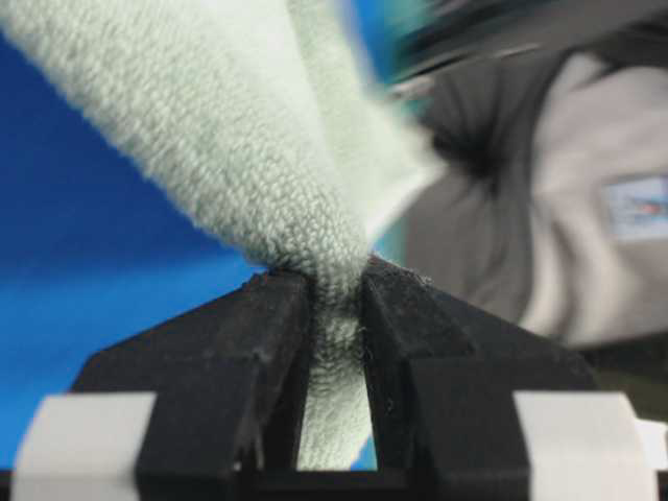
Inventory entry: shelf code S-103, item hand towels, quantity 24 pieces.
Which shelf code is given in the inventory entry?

The shelf code is S-103.

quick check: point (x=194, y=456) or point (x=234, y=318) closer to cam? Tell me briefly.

The nearer to the camera, of point (x=194, y=456) and point (x=234, y=318), is point (x=194, y=456).

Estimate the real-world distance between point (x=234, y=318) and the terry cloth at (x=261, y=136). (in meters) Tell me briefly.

The estimated distance from the terry cloth at (x=261, y=136) to point (x=234, y=318) is 0.042 metres.

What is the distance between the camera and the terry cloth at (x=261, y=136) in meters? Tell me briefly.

From the lens, the terry cloth at (x=261, y=136) is about 0.132 metres away.

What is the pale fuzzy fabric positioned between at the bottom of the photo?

It is between the two black fingers of the gripper.

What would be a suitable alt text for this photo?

A black gripper with white-tipped edges pinches a pale green towel-like cloth above a blue surface.

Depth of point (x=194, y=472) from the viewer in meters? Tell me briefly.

Relative to the camera, point (x=194, y=472) sits at a depth of 0.068 metres.

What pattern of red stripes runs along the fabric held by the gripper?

No red stripes; it's plain pale green.

